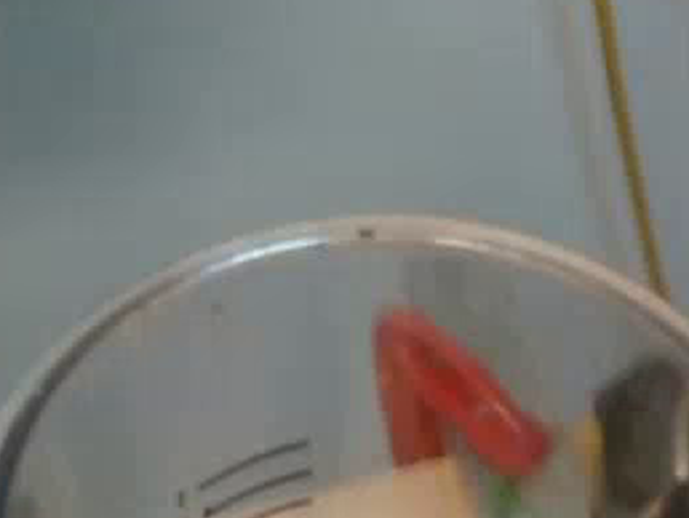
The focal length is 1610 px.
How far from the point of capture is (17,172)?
1.20 m

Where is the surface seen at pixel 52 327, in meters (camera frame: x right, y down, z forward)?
(-0.234, 0.054, 1.290)

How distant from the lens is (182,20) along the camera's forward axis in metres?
1.15

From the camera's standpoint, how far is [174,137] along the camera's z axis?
1.20 meters

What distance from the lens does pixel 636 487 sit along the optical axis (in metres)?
0.13

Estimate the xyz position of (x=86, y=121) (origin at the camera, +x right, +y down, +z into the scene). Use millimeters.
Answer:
(-187, -99, 1180)

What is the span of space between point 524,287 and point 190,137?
1.08 meters

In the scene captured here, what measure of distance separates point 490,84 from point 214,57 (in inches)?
7.99

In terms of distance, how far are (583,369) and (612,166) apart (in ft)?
3.75

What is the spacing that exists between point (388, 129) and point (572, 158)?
0.15 metres

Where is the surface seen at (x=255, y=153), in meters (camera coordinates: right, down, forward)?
(-0.067, -0.079, 1.215)

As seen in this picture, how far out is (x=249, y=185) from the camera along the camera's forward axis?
123.0 centimetres

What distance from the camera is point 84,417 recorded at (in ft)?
0.39

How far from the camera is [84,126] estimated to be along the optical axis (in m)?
1.18

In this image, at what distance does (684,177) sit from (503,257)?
1.16 metres

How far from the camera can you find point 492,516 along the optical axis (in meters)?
0.14

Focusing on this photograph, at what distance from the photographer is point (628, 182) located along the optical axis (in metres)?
1.26

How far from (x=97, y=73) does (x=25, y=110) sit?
0.06 metres
